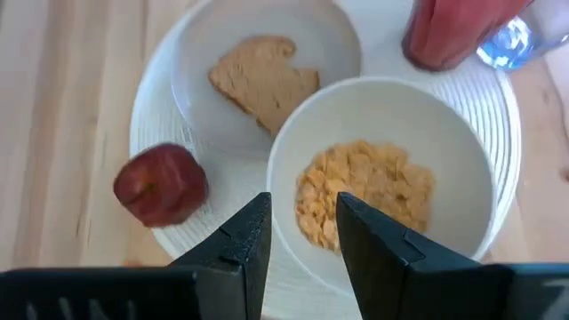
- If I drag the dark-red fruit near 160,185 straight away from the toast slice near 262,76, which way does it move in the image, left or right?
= left
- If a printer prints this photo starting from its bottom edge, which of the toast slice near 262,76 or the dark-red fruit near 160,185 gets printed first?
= the dark-red fruit
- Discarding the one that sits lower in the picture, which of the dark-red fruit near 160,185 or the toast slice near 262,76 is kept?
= the toast slice
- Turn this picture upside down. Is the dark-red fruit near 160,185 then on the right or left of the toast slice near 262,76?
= right
